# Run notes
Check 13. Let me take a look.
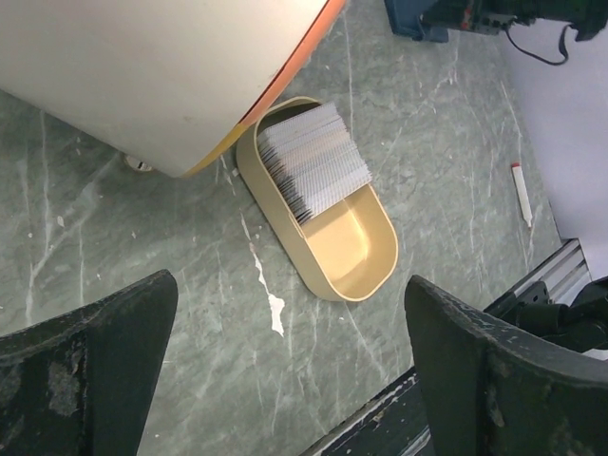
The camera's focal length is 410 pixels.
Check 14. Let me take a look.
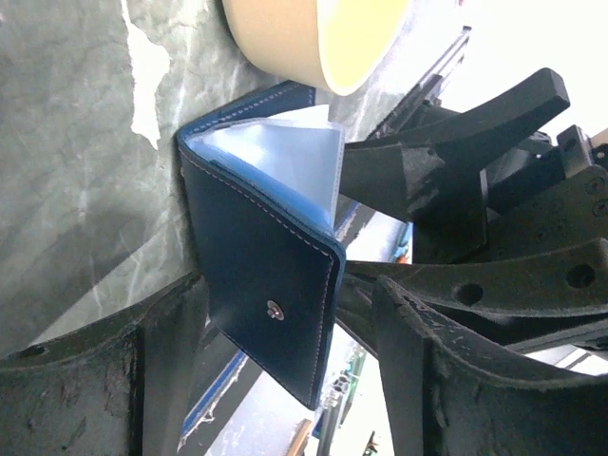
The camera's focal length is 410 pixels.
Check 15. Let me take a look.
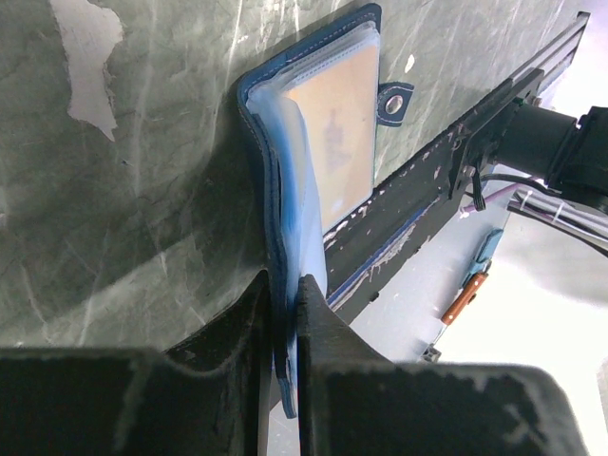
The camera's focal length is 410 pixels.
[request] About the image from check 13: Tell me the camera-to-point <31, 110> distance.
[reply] 28 cm.
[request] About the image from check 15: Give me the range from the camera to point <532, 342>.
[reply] 86 cm.
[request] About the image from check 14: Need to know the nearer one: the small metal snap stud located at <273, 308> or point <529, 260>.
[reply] Point <529, 260>.
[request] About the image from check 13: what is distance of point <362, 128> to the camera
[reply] 47 cm.
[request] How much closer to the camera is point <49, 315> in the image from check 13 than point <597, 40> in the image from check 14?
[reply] 32 cm.
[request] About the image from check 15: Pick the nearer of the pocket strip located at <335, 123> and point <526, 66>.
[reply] The pocket strip located at <335, 123>.
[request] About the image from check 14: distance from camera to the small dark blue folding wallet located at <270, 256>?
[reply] 14 cm.
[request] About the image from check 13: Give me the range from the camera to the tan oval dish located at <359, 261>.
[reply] 43 cm.
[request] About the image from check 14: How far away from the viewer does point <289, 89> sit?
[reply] 19 cm.
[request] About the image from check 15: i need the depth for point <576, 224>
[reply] 68 cm.
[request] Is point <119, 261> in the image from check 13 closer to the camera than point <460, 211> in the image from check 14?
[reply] Nope.
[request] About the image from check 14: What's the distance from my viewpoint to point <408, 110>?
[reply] 44 cm.
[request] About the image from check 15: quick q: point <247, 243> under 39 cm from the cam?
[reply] Yep.
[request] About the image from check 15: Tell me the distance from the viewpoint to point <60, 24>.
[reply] 9 cm.
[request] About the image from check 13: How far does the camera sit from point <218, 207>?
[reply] 35 cm.
